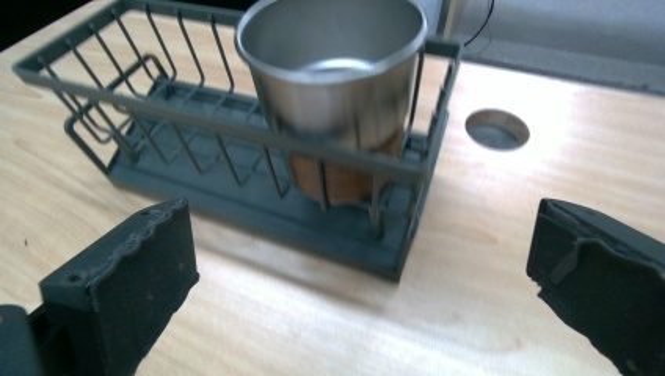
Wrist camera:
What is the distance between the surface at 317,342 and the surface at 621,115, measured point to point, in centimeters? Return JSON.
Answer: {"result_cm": 29.9}
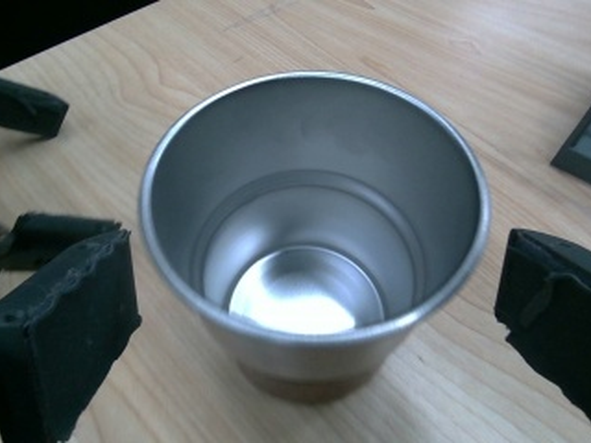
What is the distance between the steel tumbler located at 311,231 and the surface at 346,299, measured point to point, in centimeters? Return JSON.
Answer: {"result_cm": 2.9}
